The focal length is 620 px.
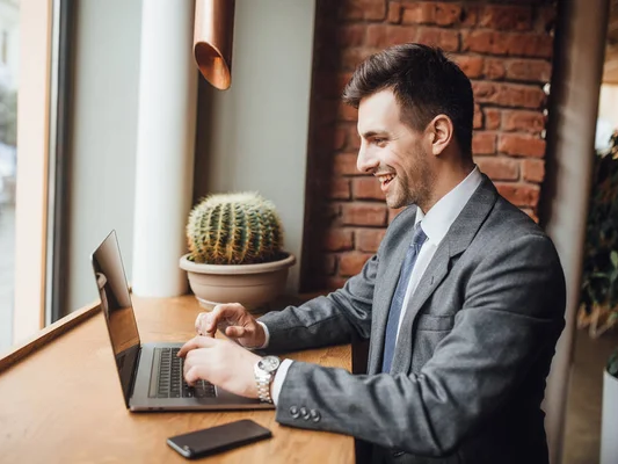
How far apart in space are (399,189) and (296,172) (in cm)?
83

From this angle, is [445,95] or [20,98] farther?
[20,98]

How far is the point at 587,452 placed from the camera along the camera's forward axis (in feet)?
10.3

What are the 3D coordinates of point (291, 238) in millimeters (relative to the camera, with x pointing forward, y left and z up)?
(2208, 62, -23)

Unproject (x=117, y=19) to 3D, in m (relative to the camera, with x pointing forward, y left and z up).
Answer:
(2.19, 0.67, 0.75)

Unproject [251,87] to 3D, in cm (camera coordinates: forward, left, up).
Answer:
(217, 20, 50)

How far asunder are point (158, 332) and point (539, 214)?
1497 mm

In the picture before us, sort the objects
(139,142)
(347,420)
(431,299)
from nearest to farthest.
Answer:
(347,420), (431,299), (139,142)

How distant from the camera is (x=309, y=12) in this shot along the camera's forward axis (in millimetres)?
2121

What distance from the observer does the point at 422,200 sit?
55.5 inches

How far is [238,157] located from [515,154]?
100 centimetres

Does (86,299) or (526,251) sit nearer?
(526,251)

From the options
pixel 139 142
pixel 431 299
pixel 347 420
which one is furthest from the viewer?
pixel 139 142

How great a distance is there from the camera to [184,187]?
2.10 metres

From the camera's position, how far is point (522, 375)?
109 centimetres

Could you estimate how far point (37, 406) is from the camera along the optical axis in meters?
1.14

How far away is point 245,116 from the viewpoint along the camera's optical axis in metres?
2.19

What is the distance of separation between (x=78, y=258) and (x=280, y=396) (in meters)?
1.45

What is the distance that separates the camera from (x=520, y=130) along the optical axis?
7.31 feet

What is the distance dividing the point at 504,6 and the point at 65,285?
6.15ft

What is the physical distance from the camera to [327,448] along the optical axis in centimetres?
102

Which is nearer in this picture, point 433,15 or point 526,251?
point 526,251

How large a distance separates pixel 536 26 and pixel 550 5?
89 millimetres
